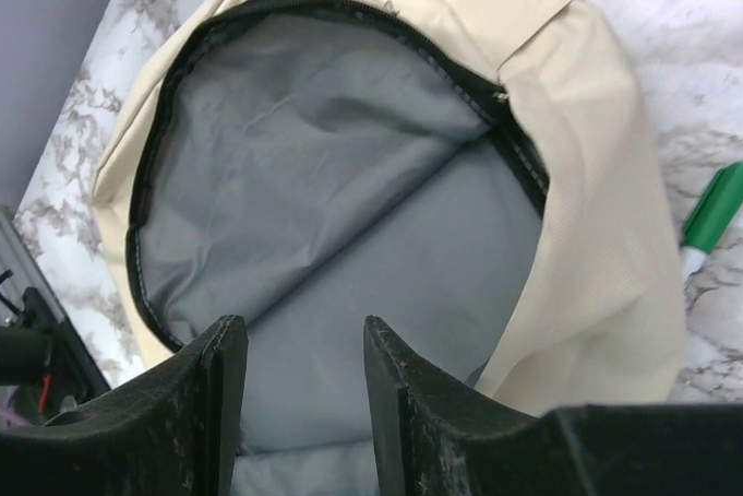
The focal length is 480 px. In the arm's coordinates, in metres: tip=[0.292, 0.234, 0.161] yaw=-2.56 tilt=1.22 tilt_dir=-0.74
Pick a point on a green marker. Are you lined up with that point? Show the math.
Green marker: pixel (730, 186)
Going straight down, the gripper lands at: (459, 354)
Offset right in the image ≈ 0.129 m
Offset up in the image ≈ 0.064 m
Image right, in the arm's axes = (cos(yaw), sin(yaw)) = (cos(-2.56), sin(-2.56)) = (-0.836, -0.549)
Image up, in the arm's axes = (-sin(yaw), cos(yaw)) = (0.549, -0.836)
Move = offset right × image right + offset up × image up = 0.129 × (-0.836, -0.549) + 0.064 × (0.549, -0.836) = (-0.073, -0.124) m
Goal = tip + move = (0.292, 0.234) + (-0.073, -0.124) = (0.219, 0.110) m
Length of the move = √((-0.073)² + (-0.124)²) = 0.144 m
Lined up (within 0.02 m)? 0.144 ≥ 0.02, so no
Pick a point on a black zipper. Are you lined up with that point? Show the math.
Black zipper: pixel (226, 26)
Going straight down, the gripper lands at: (459, 354)
Offset right in the image ≈ -0.073 m
Offset up in the image ≈ 0.173 m
Image right, in the arm's axes = (cos(yaw), sin(yaw)) = (cos(-2.56), sin(-2.56)) = (-0.836, -0.549)
Image up, in the arm's axes = (-sin(yaw), cos(yaw)) = (0.549, -0.836)
Move = offset right × image right + offset up × image up = -0.073 × (-0.836, -0.549) + 0.173 × (0.549, -0.836) = (0.156, -0.105) m
Goal = tip + move = (0.292, 0.234) + (0.156, -0.105) = (0.448, 0.129) m
Length of the move = √(0.156² + (-0.105)²) = 0.188 m
Lined up (within 0.02 m)? 0.188 ≥ 0.02, so no
